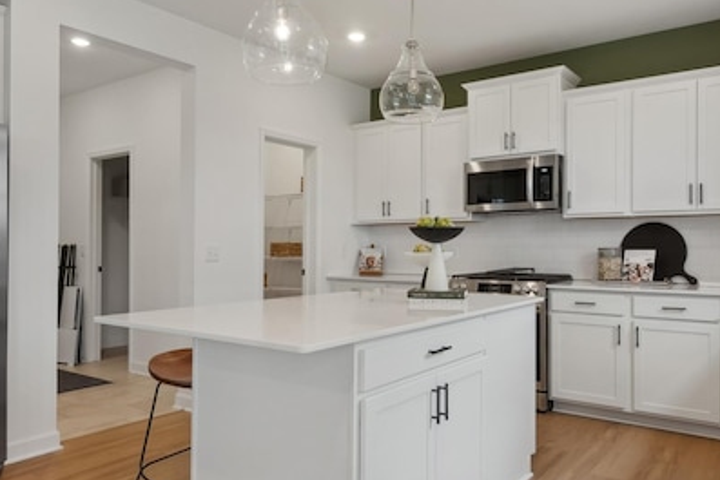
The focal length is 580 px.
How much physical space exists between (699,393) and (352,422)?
2.70 metres

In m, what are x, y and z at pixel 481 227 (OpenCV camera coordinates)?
(1.08, -0.11, 5.02)

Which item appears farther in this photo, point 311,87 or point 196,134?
point 311,87

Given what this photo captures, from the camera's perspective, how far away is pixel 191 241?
411 cm

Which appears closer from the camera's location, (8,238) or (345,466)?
(345,466)

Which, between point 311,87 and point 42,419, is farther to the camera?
point 311,87

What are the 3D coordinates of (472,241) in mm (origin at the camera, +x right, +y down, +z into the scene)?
(1008, 17, 5085)

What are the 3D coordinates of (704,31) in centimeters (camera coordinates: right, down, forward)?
(241, -146, 392)

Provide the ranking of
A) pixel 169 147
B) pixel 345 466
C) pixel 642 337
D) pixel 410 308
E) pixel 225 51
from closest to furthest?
pixel 345 466
pixel 410 308
pixel 642 337
pixel 225 51
pixel 169 147

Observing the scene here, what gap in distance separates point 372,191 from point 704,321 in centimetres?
300

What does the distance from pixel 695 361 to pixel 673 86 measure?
5.97ft

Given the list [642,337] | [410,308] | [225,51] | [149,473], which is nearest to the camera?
[410,308]

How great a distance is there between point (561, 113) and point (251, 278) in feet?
8.74

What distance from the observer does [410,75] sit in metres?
2.78

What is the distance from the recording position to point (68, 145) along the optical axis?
6.20 m

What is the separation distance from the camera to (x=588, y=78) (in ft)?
14.5

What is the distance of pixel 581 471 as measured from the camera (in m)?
2.95

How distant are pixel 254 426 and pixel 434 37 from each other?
3336 millimetres

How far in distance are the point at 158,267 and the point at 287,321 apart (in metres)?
3.66

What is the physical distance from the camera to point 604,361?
12.3 ft

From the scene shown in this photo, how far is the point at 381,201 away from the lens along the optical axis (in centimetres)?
536

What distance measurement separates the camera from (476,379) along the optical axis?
2366mm

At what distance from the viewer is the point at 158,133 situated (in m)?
5.35
